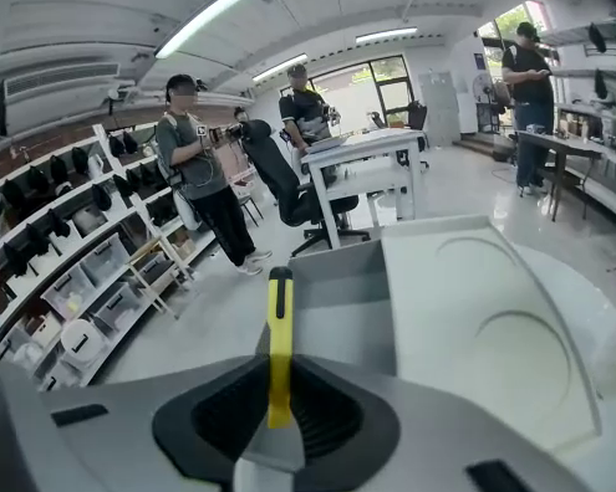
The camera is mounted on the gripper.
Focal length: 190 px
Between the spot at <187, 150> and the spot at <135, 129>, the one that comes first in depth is the spot at <187, 150>.
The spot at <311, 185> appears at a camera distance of 106.9 centimetres.
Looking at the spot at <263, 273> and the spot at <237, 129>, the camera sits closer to the spot at <237, 129>.
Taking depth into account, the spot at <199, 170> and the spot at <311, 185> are 79.1 centimetres apart.
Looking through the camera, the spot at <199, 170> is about 113.1 centimetres away.
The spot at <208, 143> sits 100.6 centimetres from the camera.
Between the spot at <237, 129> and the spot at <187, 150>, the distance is 35.0 centimetres.
